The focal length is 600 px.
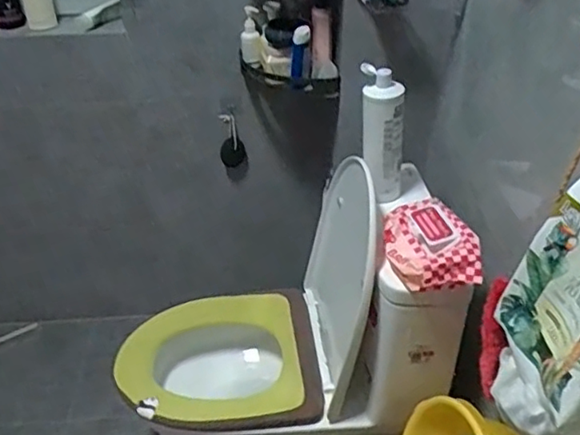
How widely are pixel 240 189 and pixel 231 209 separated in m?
0.07

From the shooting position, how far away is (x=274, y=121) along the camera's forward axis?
1.50 m

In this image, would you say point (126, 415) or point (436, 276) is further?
point (126, 415)

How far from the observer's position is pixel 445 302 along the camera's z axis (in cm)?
100.5

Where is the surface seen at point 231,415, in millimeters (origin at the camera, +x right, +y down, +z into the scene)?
(-115, 388, 1165)

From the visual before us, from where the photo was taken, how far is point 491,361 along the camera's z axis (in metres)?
0.91

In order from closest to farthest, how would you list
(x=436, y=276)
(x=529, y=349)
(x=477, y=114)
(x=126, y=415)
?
(x=529, y=349), (x=436, y=276), (x=477, y=114), (x=126, y=415)

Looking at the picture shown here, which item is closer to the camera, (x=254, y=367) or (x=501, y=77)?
(x=501, y=77)

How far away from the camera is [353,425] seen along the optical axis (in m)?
1.17

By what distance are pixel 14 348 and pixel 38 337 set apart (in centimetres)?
7.1

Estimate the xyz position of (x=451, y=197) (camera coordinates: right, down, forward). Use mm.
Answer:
(339, -43, 1264)

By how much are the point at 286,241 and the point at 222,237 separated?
0.19 metres

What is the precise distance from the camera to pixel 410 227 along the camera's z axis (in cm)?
99.4

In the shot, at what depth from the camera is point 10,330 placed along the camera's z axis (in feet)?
6.14

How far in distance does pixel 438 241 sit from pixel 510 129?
12.63 inches

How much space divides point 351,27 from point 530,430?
81.6 centimetres

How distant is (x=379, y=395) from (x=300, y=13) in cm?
85.8

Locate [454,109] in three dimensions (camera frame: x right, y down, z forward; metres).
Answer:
(0.332, -0.218, 1.212)

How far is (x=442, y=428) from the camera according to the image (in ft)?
3.30

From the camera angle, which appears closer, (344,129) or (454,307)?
(454,307)

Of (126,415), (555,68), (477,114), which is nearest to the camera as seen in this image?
(555,68)

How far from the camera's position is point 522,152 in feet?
3.72

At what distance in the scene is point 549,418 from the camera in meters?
0.73
